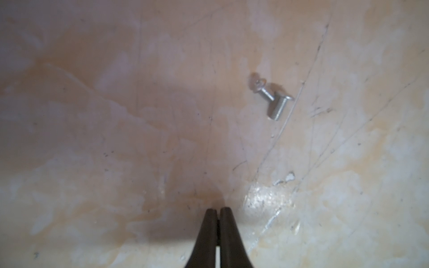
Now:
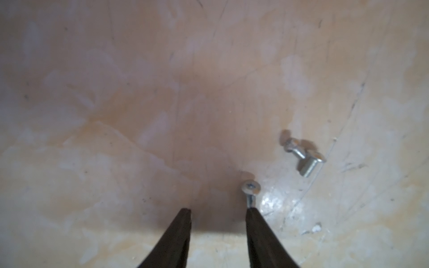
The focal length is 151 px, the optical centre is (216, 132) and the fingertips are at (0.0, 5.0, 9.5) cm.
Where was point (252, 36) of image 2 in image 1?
out of view
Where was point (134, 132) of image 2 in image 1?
[91, 76]
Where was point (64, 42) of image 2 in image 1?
out of view
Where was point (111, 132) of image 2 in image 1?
[64, 76]
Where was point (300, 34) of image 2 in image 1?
out of view
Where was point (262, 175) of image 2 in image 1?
[233, 122]
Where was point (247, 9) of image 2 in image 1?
out of view
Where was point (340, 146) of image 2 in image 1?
[308, 89]
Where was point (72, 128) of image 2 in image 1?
[16, 72]
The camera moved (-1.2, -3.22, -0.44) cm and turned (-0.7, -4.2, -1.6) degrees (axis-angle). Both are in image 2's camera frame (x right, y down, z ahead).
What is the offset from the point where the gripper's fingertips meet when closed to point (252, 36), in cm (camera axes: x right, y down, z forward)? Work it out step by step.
In image 1: out of view, so can't triangulate
Depth by eye ≈ 8.4 cm
Right of the camera ≈ 2.0 cm
Down from the camera ≈ -5.0 cm
From the fingertips = (right, down, depth) - fingertips = (2.0, -5.0, 8.4) - (0.0, 5.0, 9.5) = (2.0, -10.0, -1.1) cm
Between the fingers? no
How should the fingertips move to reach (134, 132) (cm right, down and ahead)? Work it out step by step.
In image 1: (91, 76)
Lens distortion: small
Without the rotation = (91, 76) rotated by (0.7, 4.2, 1.6) degrees = (110, 74)
Shift in y = 74 - 132 = -58 px
Pixels from centre = 74 - 132 = -58 px
Depth = (focal length * move down - pixels from centre * move ahead) / shift = (151 * (-3.22) - (-58) * (-0.44)) / (-58) = (-486.22 - 25.52) / (-58) = -511.74 / (-58) = 8.8 cm
Right of the camera = (x - centre x) * depth / focal length = (134 - 216) * 8.8 / 151 = -4.8 cm
Down from the camera = (y - centre y) * depth / focal length = (132 - 132) * 8.8 / 151 = 0.0 cm
From the fingertips = (right, down, depth) - fingertips = (-4.8, 0.0, 8.8) - (0.0, 5.0, 9.5) = (-4.8, -5.0, -0.7) cm
Between the fingers? no
